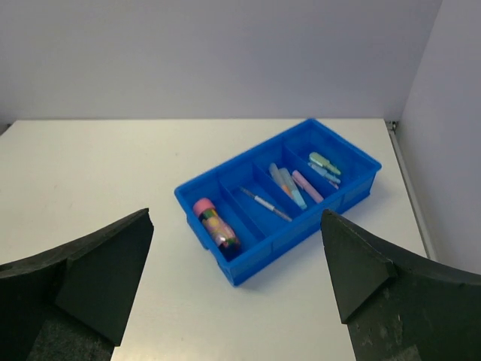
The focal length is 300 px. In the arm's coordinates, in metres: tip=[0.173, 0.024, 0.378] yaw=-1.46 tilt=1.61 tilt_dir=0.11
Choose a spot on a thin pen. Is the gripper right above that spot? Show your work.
Thin pen: at (263, 203)
Spot straight below the gripper: below the image
Error right in the image ≈ -0.002 m
Error up in the image ≈ 0.277 m
Image right, in the arm's axes = (cos(yaw), sin(yaw)) = (cos(-1.46), sin(-1.46)) = (0.111, -0.994)
Image up, in the arm's axes = (-sin(yaw), cos(yaw)) = (0.994, 0.111)
Move = error right · image right + error up · image up = -0.002 · (0.111, -0.994) + 0.277 · (0.994, 0.111) = (0.275, 0.033) m
Goal = tip + move = (0.173, 0.024) + (0.275, 0.033) = (0.448, 0.057) m
Length of the move = √(0.275² + 0.033²) = 0.277 m
Lined up (within 0.02 m)? 0.277 ≥ 0.02, so no
